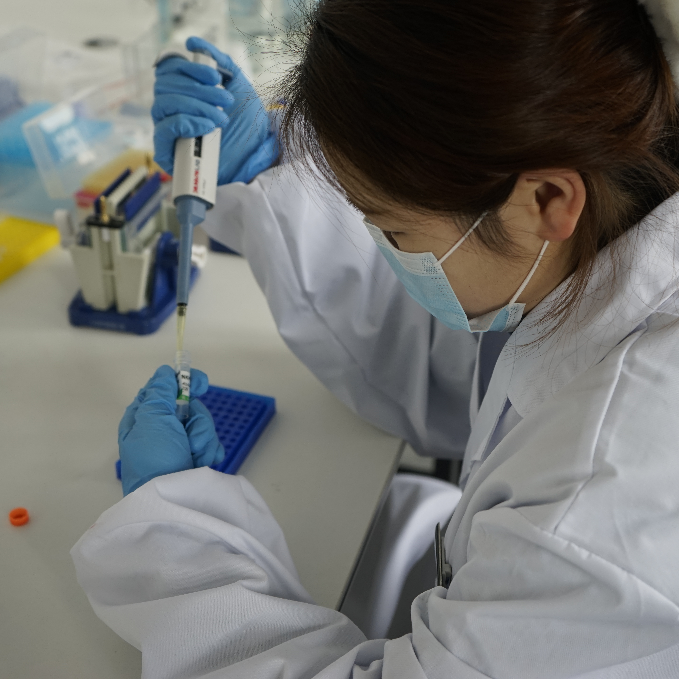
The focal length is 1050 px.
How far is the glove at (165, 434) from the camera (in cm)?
76.5
